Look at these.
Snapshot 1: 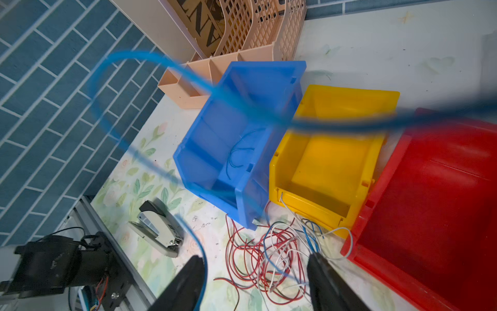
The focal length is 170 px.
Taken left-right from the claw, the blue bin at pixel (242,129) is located 0.02 metres to the left.
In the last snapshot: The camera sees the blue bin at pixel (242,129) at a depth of 0.40 metres.
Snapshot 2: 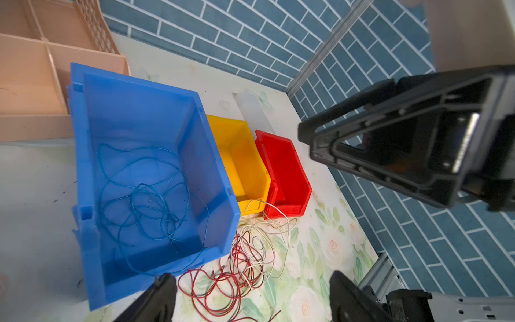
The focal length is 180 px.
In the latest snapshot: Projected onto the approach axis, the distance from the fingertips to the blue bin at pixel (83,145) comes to 0.10 metres.
